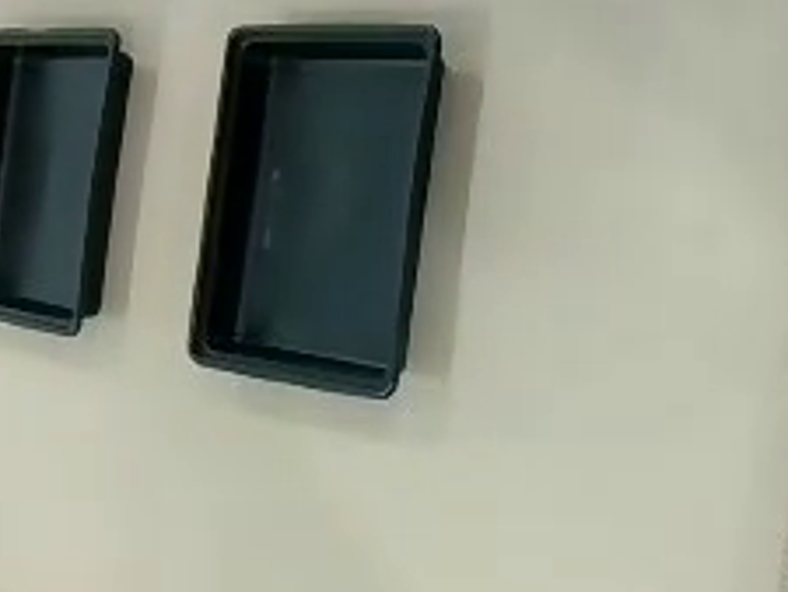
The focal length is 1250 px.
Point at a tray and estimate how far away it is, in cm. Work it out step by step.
Pixel: (327, 113)
Opposite edges: (292, 383), (339, 25)
Span in the image = √((339 − 292)² + (383 − 25)²) = 361 px
Real span ≈ 19.1 cm
Depth = focal length × real span ÷ span in the image = 1250 × 19.1 ÷ 361 = 66.1 cm
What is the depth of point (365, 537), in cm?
66.9
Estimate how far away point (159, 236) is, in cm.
74.6
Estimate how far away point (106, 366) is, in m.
0.771
